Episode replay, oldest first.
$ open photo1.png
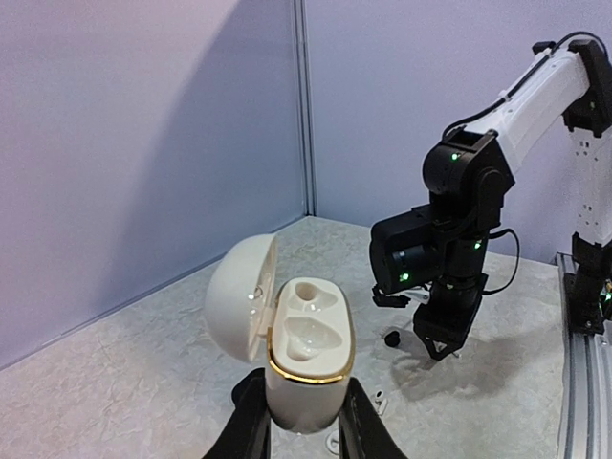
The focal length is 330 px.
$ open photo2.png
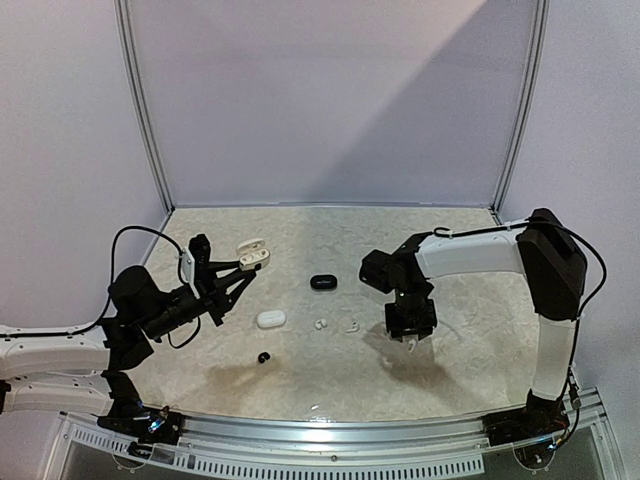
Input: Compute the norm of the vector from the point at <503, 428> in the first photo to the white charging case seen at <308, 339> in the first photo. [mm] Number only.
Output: 355
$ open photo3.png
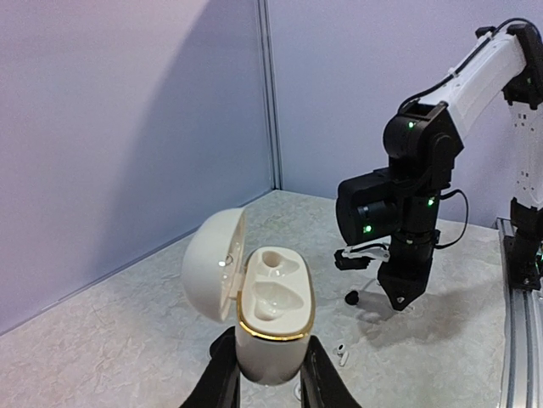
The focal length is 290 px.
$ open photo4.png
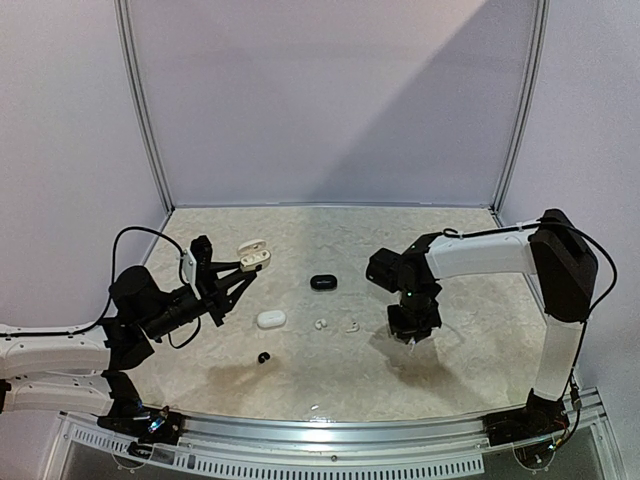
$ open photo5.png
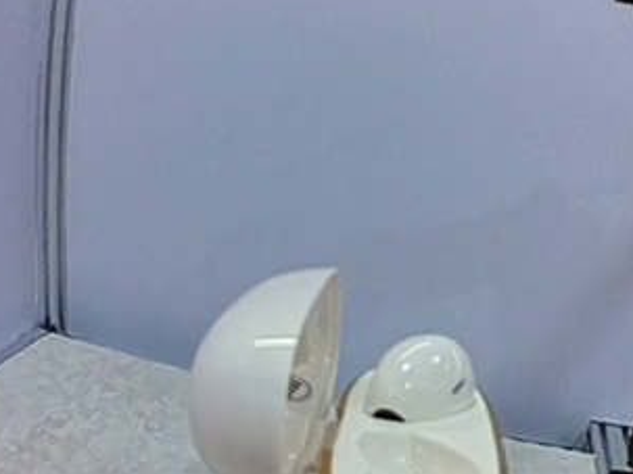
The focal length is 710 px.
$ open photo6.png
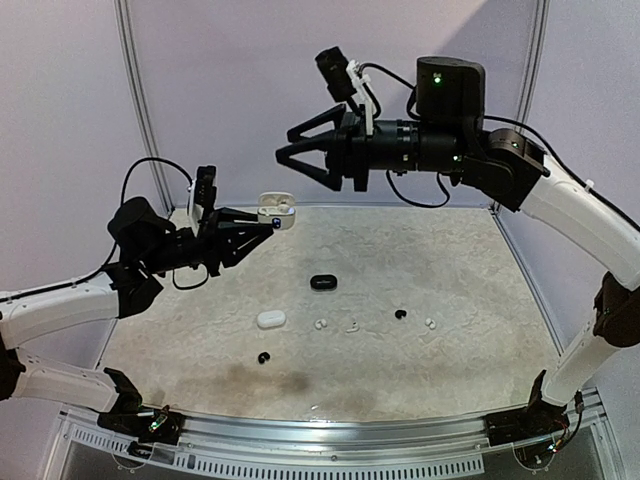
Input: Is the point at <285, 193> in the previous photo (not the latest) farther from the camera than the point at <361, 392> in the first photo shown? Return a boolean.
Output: true
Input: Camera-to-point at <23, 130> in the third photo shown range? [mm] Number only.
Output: 391
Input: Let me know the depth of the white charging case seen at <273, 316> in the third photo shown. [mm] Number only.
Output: 76
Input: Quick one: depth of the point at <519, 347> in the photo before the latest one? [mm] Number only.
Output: 805
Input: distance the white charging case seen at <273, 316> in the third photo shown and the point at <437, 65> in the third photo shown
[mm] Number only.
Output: 764
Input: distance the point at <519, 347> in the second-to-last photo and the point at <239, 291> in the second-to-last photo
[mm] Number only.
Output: 349
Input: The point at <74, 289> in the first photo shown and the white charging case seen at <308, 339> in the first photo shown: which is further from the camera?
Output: point at <74, 289> in the first photo shown
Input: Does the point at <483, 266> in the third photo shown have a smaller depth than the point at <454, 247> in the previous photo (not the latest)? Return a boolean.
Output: true
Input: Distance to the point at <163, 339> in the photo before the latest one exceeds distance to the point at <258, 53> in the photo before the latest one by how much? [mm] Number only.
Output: 131
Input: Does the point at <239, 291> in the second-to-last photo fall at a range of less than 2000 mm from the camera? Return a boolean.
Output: true
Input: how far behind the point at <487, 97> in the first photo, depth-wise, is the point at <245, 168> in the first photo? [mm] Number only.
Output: 184
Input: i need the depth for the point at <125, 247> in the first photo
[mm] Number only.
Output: 580
